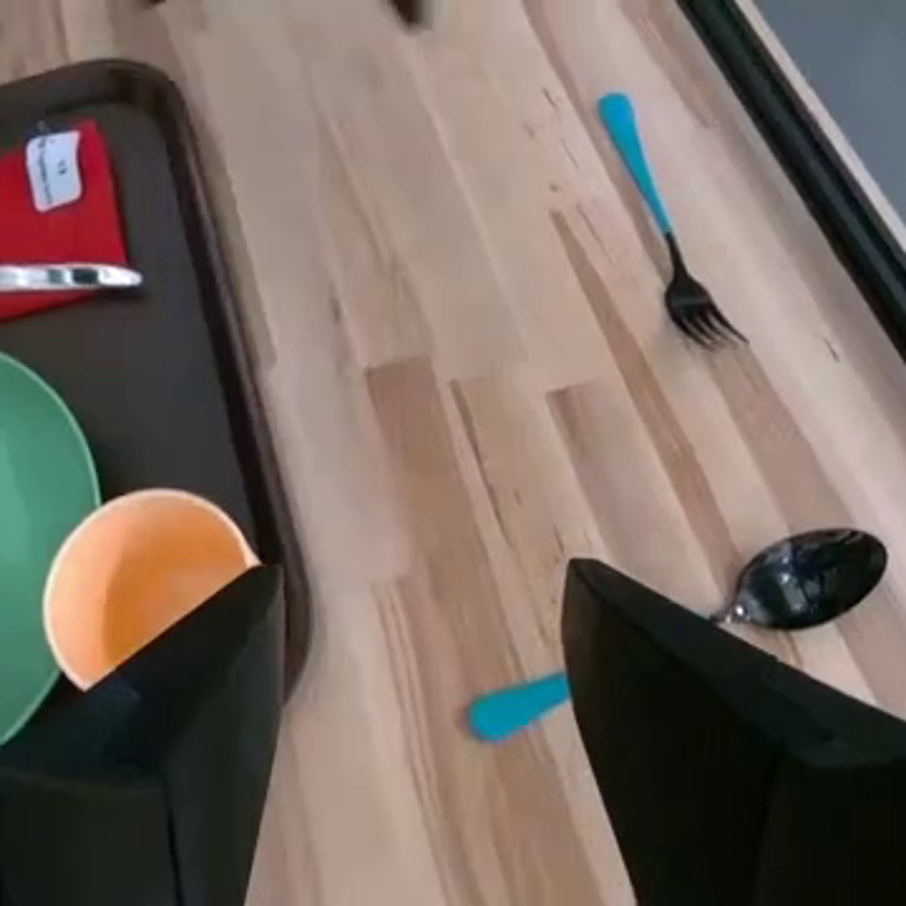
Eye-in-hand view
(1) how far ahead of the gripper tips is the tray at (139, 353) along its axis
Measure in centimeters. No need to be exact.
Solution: 37
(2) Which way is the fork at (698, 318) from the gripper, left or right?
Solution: right
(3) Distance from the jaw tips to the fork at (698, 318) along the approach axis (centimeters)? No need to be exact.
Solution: 35
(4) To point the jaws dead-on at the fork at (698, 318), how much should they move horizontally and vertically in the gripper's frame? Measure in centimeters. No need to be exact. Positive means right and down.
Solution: [18, 3]
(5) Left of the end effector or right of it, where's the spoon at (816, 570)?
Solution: right
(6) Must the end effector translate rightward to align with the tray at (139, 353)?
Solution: No
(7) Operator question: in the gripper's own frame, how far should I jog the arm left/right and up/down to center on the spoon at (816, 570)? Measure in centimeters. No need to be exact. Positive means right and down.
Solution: [20, 12]
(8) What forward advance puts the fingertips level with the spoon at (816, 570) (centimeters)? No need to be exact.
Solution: 23
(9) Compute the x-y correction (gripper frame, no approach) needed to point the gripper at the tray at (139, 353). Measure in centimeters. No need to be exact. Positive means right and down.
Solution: [-13, 5]
